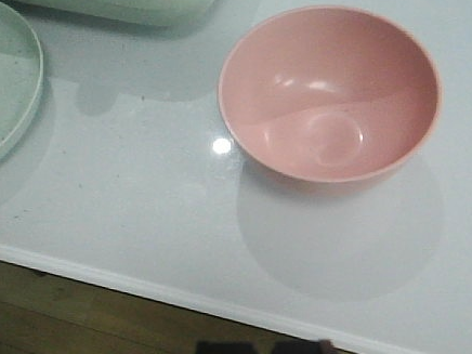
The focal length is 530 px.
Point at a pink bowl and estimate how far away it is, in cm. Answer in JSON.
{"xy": [330, 92], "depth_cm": 38.5}
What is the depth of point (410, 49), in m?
0.343
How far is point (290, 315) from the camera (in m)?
0.328
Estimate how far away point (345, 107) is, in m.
0.380
